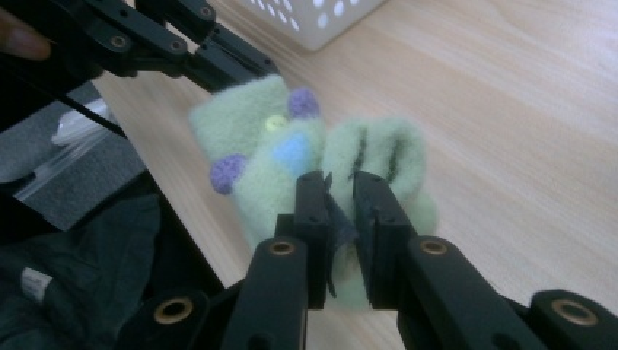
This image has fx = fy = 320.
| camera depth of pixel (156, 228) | 11.1 inches. |
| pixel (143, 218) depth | 11.5 inches. |
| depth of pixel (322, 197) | 3.3 inches. |
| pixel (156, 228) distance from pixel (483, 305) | 11.1 inches. |
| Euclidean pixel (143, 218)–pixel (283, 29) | 8.2 inches. |
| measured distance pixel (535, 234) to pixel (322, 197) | 4.7 inches. |
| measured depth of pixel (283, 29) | 9.7 inches. |
